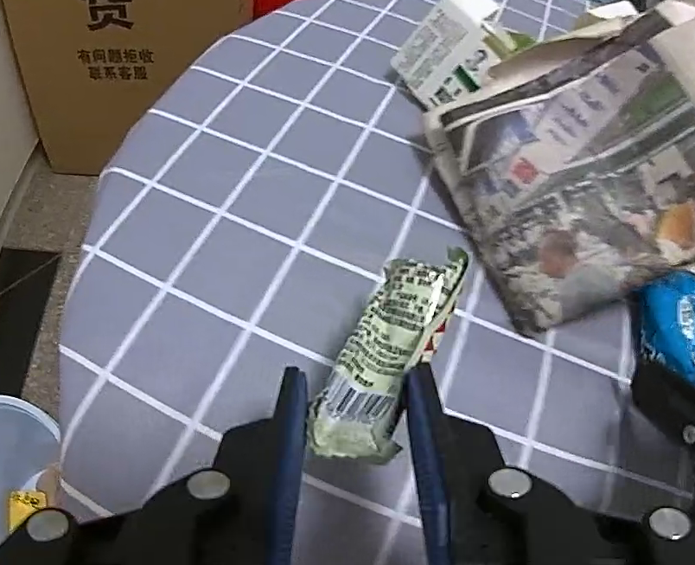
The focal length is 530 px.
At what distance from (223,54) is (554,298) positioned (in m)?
0.202

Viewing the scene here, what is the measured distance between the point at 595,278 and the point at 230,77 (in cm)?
19.1

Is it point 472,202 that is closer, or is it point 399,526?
point 399,526

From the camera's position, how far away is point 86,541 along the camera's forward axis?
7.0cm

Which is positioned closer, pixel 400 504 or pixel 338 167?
pixel 400 504

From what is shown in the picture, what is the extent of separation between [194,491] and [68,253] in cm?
105.4

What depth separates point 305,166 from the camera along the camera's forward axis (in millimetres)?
218

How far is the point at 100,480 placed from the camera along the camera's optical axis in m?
0.137

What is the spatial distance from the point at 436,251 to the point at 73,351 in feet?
0.448

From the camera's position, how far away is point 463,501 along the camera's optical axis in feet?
0.257

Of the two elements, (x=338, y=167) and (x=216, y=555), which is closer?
(x=216, y=555)

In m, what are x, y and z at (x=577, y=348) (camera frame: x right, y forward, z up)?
(0.087, 0.187, -0.026)

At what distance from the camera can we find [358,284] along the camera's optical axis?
18.9cm

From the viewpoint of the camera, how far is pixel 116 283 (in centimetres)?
17.5

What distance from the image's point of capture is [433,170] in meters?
0.227

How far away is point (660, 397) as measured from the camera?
0.156m

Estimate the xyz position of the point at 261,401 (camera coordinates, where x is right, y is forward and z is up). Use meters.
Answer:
(-0.026, 0.160, -0.037)
